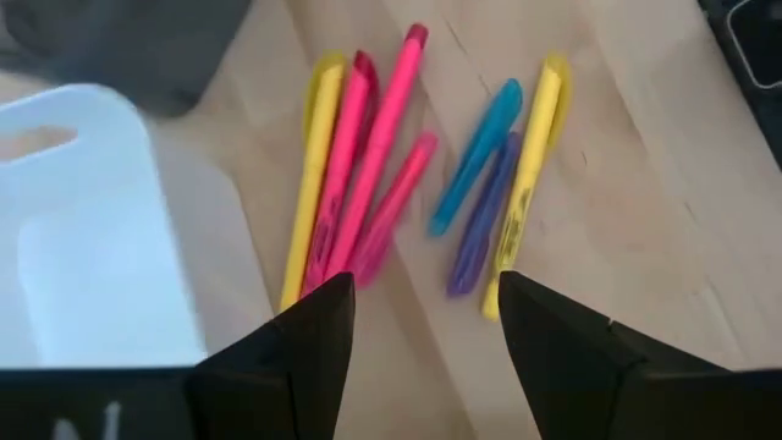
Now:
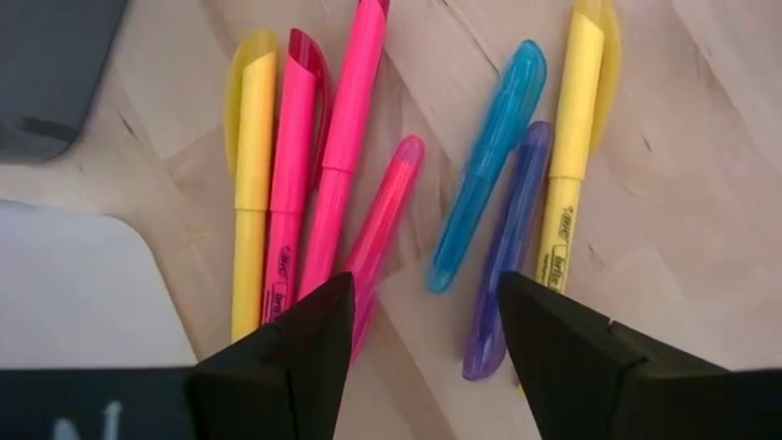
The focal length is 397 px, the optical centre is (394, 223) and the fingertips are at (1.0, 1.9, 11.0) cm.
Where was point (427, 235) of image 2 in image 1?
[431, 199]
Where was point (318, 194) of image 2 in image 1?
[361, 162]
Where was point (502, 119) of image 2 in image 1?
[490, 127]
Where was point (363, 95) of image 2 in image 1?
[400, 101]
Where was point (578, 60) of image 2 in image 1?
[544, 95]
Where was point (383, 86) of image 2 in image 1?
[413, 95]
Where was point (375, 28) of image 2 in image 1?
[414, 60]
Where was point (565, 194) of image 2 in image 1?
[525, 181]
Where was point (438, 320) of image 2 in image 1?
[432, 258]
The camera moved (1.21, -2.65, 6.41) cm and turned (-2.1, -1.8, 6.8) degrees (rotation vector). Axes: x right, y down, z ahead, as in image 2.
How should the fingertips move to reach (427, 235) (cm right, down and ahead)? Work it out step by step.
Match in image 1: (431, 199)
Lens distortion: small
With the camera's turn undone = (431, 199) rotated by (2.1, 1.8, -6.8) degrees = (440, 179)
Disparity in y = 179 − 235 = -56 px
Pixels from centre = 179 − 223 = -44 px
Depth = (focal length × move down − pixels from centre × move ahead) ÷ disparity = (397 × (-2.65) − (-44) × 6.41) ÷ (-56) = (-1052.05 − (-282.04)) ÷ (-56) = -770.01 ÷ (-56) = 13.8 cm
Right of the camera = (x − centre x) × depth ÷ focal length = (427 − 394) × 13.8 ÷ 397 = 1.1 cm
Down from the camera = (y − centre y) × depth ÷ focal length = (235 − 223) × 13.8 ÷ 397 = 0.4 cm
Offset = (right, down, depth) − fingertips = (1.1, 0.4, 13.8) − (1.0, 1.9, 11.0) = (0.1, -1.5, 2.8) cm
Would closing now pinch that exact spot? no
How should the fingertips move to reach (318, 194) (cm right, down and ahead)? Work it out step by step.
Match in image 1: (361, 162)
Lens distortion: small
With the camera's turn undone = (361, 162) rotated by (2.1, 1.8, -6.8) degrees = (365, 151)
Disparity in x = 365 − 318 = 47 px
Pixels from centre = 365 − 394 = -29 px
Depth = (focal length × move right − pixels from centre × move ahead) ÷ disparity = (397 × 1.21 − (-29) × 6.41) ÷ 47 = (480.37 − (-185.89)) ÷ 47 = 666.26 ÷ 47 = 14.2 cm
Right of the camera = (x − centre x) × depth ÷ focal length = (318 − 394) × 14.2 ÷ 397 = -2.7 cm
Down from the camera = (y − centre y) × depth ÷ focal length = (194 − 223) × 14.2 ÷ 397 = -1.0 cm
Offset = (right, down, depth) − fingertips = (-2.7, -1.0, 14.2) − (1.0, 1.9, 11.0) = (-3.7, -2.9, 3.2) cm
Would closing now pinch that exact spot? no
